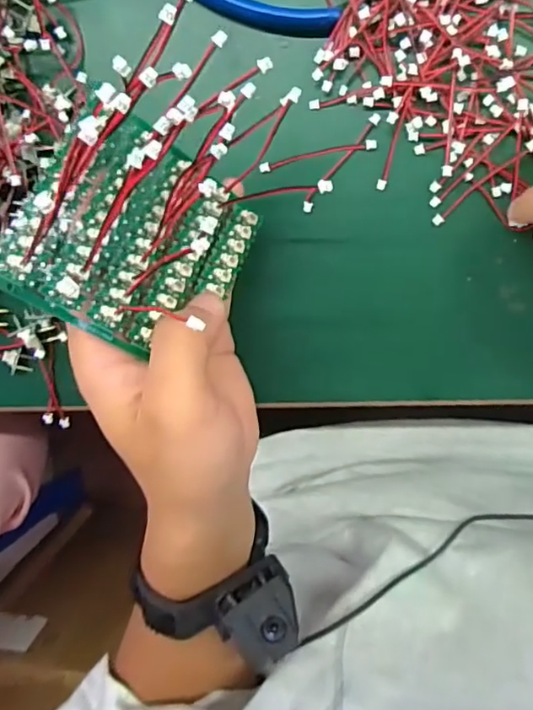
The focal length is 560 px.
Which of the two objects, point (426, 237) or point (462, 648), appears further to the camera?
point (462, 648)

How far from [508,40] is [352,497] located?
0.325 meters

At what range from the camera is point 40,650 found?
791mm

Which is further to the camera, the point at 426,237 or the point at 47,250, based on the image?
the point at 426,237

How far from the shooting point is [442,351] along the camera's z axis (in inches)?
11.05

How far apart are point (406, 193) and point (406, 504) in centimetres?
25.3

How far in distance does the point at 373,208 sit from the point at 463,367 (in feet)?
0.304

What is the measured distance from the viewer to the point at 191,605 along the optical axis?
28.5 cm

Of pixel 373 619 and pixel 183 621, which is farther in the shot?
pixel 373 619

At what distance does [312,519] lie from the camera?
0.446m

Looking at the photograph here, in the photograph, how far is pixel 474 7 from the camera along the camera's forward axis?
9.25 inches

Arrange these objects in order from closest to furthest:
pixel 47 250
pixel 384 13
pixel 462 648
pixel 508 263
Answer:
pixel 47 250 → pixel 384 13 → pixel 508 263 → pixel 462 648

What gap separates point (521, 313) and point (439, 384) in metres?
0.054

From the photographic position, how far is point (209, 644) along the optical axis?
1.130ft

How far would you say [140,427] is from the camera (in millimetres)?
216

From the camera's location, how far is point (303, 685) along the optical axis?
0.325 meters

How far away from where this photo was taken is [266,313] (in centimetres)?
27.8

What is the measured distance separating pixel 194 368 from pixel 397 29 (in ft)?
0.576

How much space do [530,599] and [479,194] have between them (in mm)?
241

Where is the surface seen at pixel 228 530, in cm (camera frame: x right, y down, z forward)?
(-1.6, 8.1, 27.6)

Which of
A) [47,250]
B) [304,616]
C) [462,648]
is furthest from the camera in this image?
[304,616]

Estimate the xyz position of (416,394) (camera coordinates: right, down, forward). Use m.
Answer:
(0.078, 0.019, 0.287)

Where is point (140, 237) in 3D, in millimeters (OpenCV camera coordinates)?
(-48, -47, 222)
